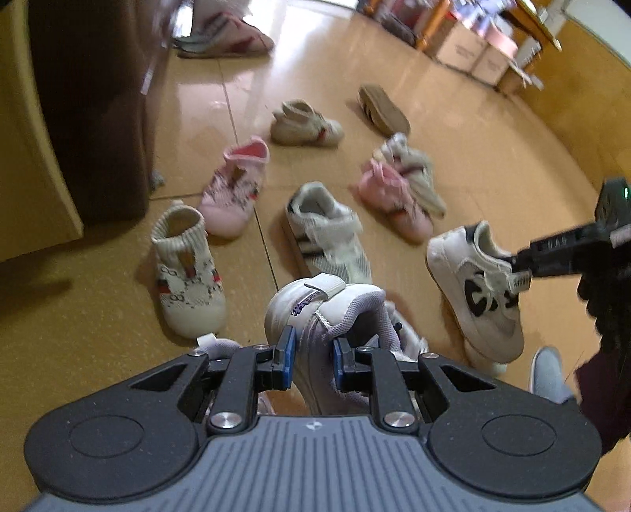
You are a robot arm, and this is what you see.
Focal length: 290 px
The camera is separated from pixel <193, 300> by 27.2 cm.
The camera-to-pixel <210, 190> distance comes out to 34.7 cm.
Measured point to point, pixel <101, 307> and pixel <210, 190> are 19.4 cm apart.
